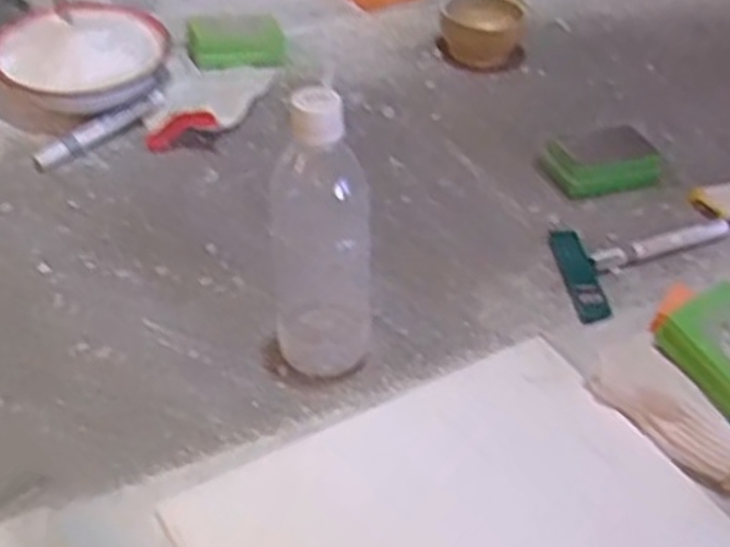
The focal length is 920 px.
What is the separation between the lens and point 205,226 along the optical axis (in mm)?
787

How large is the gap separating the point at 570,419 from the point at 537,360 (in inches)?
2.27

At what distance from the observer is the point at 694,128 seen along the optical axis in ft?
3.070

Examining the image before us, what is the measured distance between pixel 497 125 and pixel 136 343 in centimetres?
43.4

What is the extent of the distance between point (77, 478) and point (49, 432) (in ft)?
0.147

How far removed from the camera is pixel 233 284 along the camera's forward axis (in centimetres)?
74.1

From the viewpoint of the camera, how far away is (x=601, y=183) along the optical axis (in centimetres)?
84.8

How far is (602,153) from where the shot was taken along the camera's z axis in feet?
2.817

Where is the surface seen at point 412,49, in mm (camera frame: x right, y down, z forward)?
(53, -244, 1041)

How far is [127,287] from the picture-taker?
0.730 metres

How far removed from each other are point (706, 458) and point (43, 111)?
667 mm

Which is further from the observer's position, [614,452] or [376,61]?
[376,61]

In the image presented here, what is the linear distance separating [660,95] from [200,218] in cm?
52.3

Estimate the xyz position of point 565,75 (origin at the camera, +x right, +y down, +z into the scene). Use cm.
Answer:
(21.9, -21.4, 102.1)

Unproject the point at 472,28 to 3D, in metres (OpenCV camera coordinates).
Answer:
(0.117, -0.261, 1.014)

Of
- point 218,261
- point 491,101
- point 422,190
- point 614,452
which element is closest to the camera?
point 614,452

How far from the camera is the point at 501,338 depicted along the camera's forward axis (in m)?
0.702

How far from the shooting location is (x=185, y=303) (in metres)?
0.720

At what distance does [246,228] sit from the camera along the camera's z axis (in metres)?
0.783

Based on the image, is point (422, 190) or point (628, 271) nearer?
point (628, 271)

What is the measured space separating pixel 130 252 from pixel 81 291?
0.187ft

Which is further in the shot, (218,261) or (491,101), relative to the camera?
(491,101)

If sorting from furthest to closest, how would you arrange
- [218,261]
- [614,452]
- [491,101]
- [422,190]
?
[491,101], [422,190], [218,261], [614,452]
